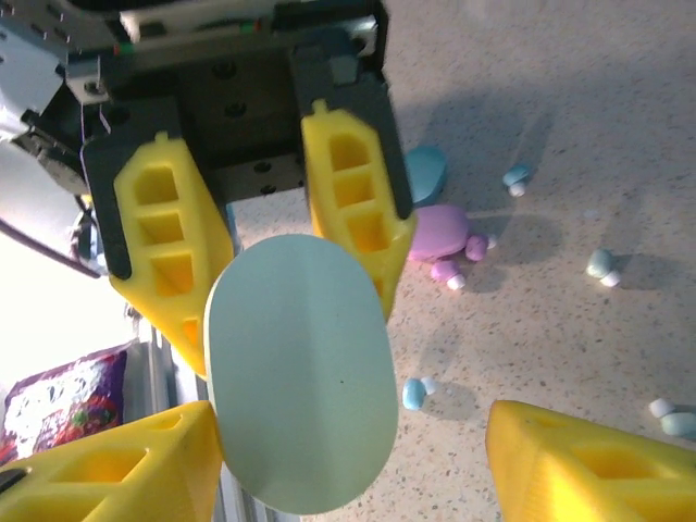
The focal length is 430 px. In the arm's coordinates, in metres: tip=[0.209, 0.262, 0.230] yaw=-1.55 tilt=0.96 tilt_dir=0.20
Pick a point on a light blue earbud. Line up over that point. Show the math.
Light blue earbud: at (413, 393)
Spot straight below the gripper: (355, 423)
Error right in the picture ≈ -0.011 m, after correcting for the viewing angle (in raw pixels, the point is right of the landing spot)
Error up in the picture ≈ 0.045 m
Picture right, in the arm's axes = (cos(yaw), sin(yaw)) = (cos(-1.55), sin(-1.55)) = (0.021, -1.000)
Picture up, in the arm's axes = (-sin(yaw), cos(yaw)) = (1.000, 0.021)
Move = error right · picture right + error up · picture up = -0.011 · (0.021, -1.000) + 0.045 · (1.000, 0.021) = (0.045, 0.012) m
Target = tip + move = (0.209, 0.262) + (0.045, 0.012) = (0.254, 0.274) m
Distance to move = √(0.045² + 0.012²) = 0.047 m
Lined up already (within 0.02 m)? 0.047 ≥ 0.02, so no
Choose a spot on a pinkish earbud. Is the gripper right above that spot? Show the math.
Pinkish earbud: at (448, 275)
Spot straight below the gripper: (355, 423)
Error right in the picture ≈ 0.022 m
Error up in the picture ≈ 0.133 m
Picture right, in the arm's axes = (cos(yaw), sin(yaw)) = (cos(-1.55), sin(-1.55)) = (0.021, -1.000)
Picture up, in the arm's axes = (-sin(yaw), cos(yaw)) = (1.000, 0.021)
Move = error right · picture right + error up · picture up = 0.022 · (0.021, -1.000) + 0.133 · (1.000, 0.021) = (0.133, -0.019) m
Target = tip + move = (0.209, 0.262) + (0.133, -0.019) = (0.342, 0.243) m
Distance to move = √(0.133² + (-0.019)²) = 0.134 m
Lined up (within 0.02 m)? 0.134 ≥ 0.02, so no
